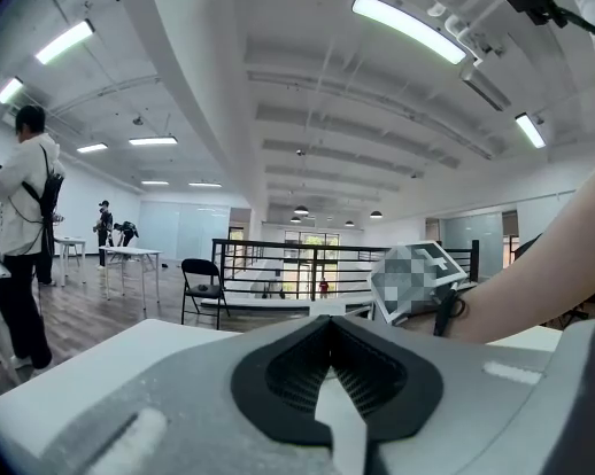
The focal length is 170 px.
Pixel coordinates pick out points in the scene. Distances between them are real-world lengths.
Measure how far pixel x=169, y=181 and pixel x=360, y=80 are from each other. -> 20.9 ft
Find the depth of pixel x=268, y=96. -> 8.6 ft
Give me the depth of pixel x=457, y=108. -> 5.7 ft
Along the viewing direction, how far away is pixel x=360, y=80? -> 5.9 ft
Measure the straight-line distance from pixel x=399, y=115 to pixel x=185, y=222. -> 21.7 ft
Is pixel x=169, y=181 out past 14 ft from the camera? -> Yes
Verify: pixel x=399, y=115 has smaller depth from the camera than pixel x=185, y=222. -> Yes
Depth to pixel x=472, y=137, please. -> 6.7 ft
